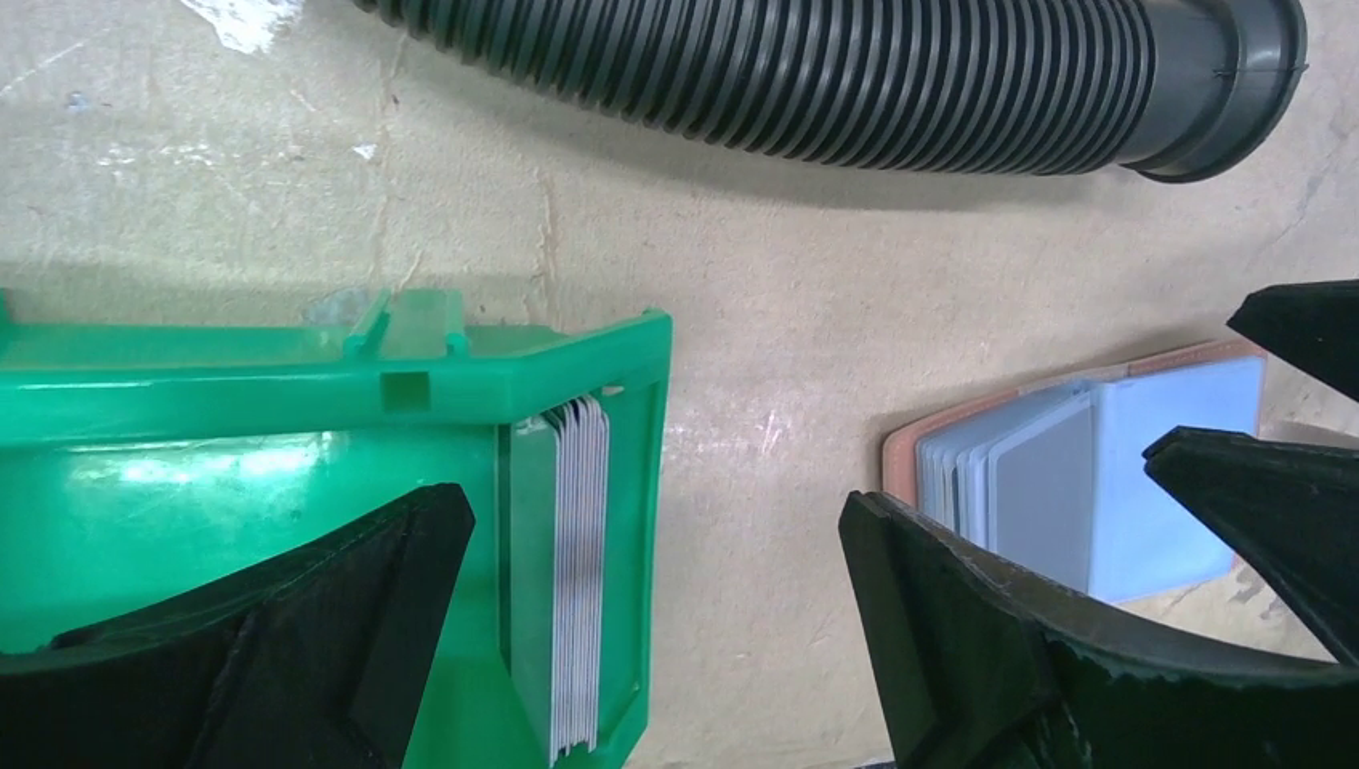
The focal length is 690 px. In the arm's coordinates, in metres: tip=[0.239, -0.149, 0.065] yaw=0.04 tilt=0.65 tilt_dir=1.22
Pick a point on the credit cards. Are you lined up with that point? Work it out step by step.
Credit cards: at (574, 585)
Spot straight below the gripper: (633, 471)
Gap right in the image ~ -0.017 m
Gap up in the image ~ -0.019 m
Image right, in the arm's axes = (cos(yaw), sin(yaw)) = (cos(0.04), sin(0.04)) = (0.999, 0.040)
Image up, in the arm's axes = (-sin(yaw), cos(yaw)) = (-0.040, 0.999)
Move = gap right * image right + gap up * image up = -0.017 * (0.999, 0.040) + (-0.019) * (-0.040, 0.999) = (-0.016, -0.020) m
Target = tip + move = (0.239, -0.149) + (-0.016, -0.020) = (0.223, -0.169) m
Length of the move = sqrt((-0.016)**2 + (-0.020)**2) = 0.026 m
Lined up (within 0.02 m)? 0.026 >= 0.02, so no
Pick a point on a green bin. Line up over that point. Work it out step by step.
Green bin: at (241, 401)
Spot straight below the gripper: (633, 471)
Gap right in the image ~ -0.073 m
Gap up in the image ~ 0.028 m
Image right, in the arm's axes = (cos(yaw), sin(yaw)) = (cos(0.04), sin(0.04)) = (0.999, 0.040)
Image up, in the arm's axes = (-sin(yaw), cos(yaw)) = (-0.040, 0.999)
Move = gap right * image right + gap up * image up = -0.073 * (0.999, 0.040) + 0.028 * (-0.040, 0.999) = (-0.074, 0.025) m
Target = tip + move = (0.239, -0.149) + (-0.074, 0.025) = (0.165, -0.124) m
Length of the move = sqrt((-0.074)**2 + 0.025**2) = 0.078 m
Lined up already (within 0.02 m)? 0.078 >= 0.02, so no
